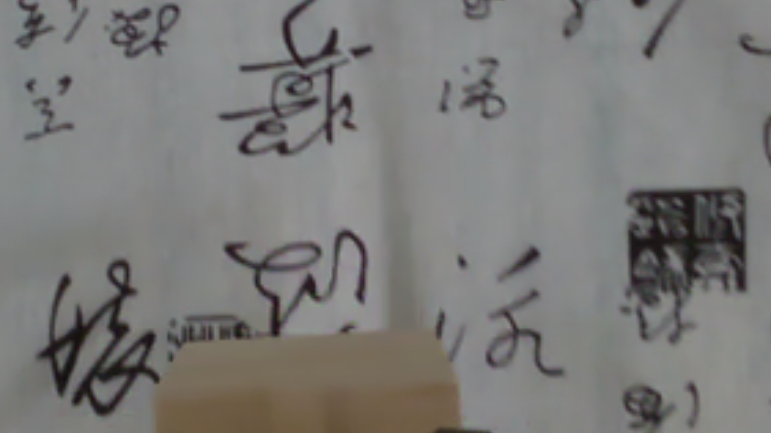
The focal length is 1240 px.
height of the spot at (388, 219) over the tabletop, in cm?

Roughly 0.0 centimeters.

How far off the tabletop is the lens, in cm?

Roughly 34.0 centimeters.

